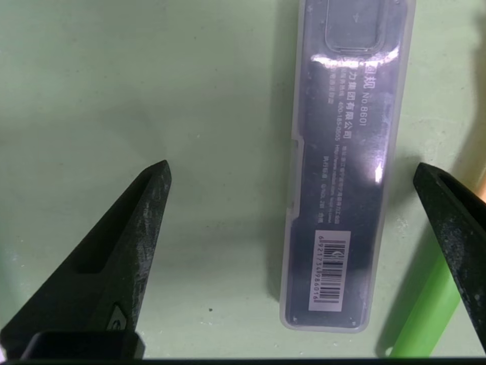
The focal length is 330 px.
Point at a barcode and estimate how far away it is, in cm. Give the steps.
Location: (330, 271)
Endpoints: (312, 269), (346, 272)
Apparent size = sqrt((346 - 312)**2 + (272 - 269)**2) = 34 px
Physical size ~ 1.3 cm
Depth = focal length * physical size / apparent size = 330 * 1.3 / 34 = 12.6 cm
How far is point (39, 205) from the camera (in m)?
0.13
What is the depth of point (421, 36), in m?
0.12
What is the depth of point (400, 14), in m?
0.10
